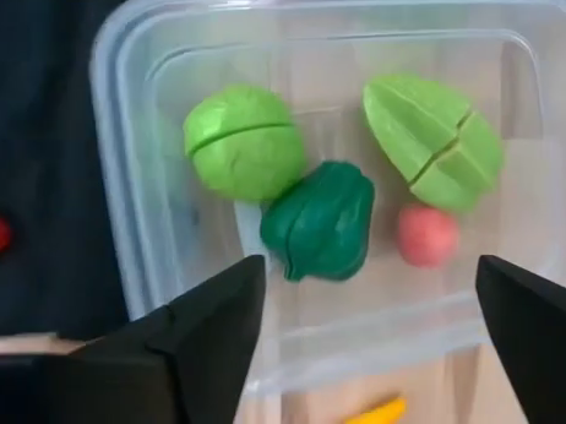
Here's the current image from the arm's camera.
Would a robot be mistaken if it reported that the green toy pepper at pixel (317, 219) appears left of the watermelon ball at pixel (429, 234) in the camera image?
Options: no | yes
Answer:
no
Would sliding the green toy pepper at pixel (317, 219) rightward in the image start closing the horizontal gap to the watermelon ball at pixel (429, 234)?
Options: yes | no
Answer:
yes
